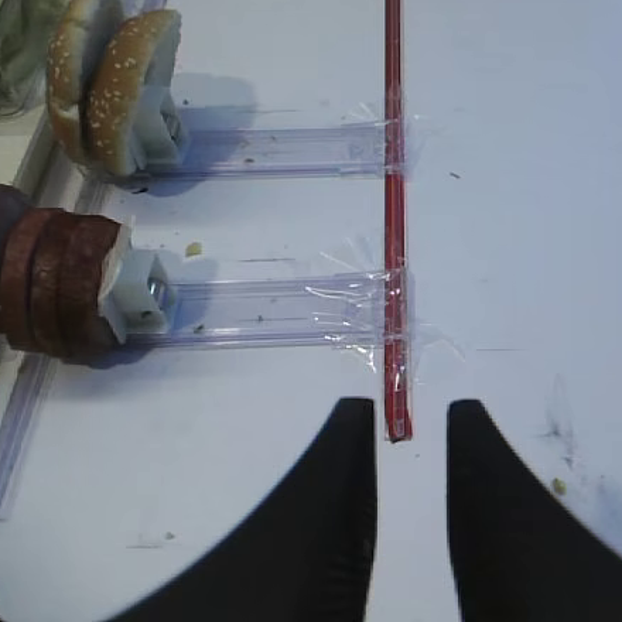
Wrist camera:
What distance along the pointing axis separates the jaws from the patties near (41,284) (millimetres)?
Projected onto the approach axis, the distance from the fingertips to the patties near (41,284) comes to 157 millimetres.

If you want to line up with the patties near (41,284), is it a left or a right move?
To bring the tool in line with the patties near (41,284), nudge it left.

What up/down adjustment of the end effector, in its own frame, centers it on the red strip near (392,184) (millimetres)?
The gripper's vertical error to the red strip near (392,184), expressed in its own frame, is 27 millimetres down.

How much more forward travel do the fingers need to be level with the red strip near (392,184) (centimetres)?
To be level with the red strip near (392,184), the gripper must still advance 27.2 centimetres.

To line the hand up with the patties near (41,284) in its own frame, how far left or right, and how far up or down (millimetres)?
To line the gripper up with the patties near (41,284) in its own frame, it should move 147 millimetres left and 37 millimetres down.

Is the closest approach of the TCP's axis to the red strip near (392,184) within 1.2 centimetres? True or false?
False.

